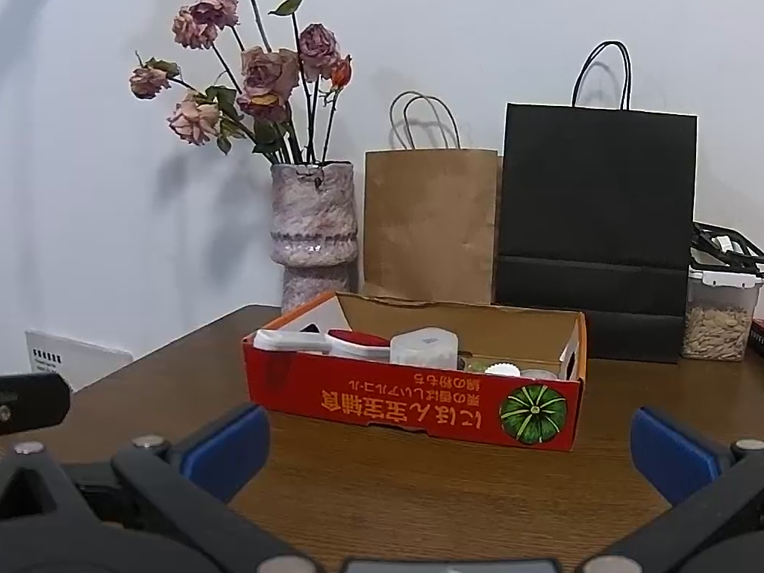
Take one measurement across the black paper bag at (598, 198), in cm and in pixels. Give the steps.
Actual size: about 25.0 cm
Edge pixels: (501, 192), (692, 205)
Size in pixels = sqrt((692 - 501)^2 + (205 - 192)^2) = 191 px
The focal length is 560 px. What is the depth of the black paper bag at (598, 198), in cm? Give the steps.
Depth = focal length * actual size / size in pixels = 560 * 25.0 / 191 = 73.3 cm
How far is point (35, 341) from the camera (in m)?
1.108
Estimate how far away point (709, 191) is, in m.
0.761
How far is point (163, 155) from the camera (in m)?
0.932
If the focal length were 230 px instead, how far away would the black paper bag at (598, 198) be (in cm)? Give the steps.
Depth = focal length * actual size / size in pixels = 230 * 25.0 / 191 = 30.1 cm
